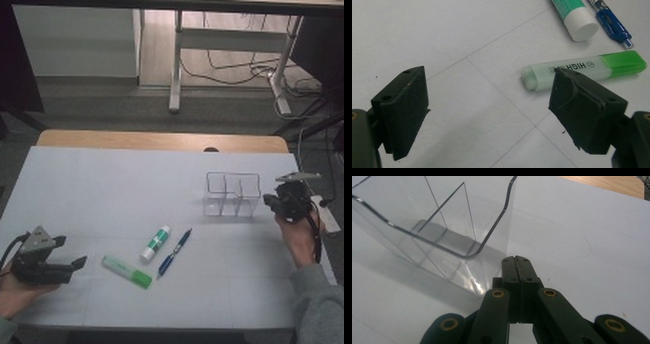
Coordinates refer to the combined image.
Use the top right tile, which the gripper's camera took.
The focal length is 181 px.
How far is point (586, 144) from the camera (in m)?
0.078
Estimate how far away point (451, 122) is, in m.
0.147
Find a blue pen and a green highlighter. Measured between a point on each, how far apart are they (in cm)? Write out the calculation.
Blue pen: at (610, 21), depth ≈ 20.8 cm
Green highlighter: at (588, 68), depth ≈ 16.4 cm
Offset across the image ≈ 8.2 cm
Depth offset = 20.8 - 16.4 = 4.4 cm
Total distance = √(offset across the image² + depth offset²) = √(8.2² + 4.4²) = 9.3 cm
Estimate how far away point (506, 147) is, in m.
0.139
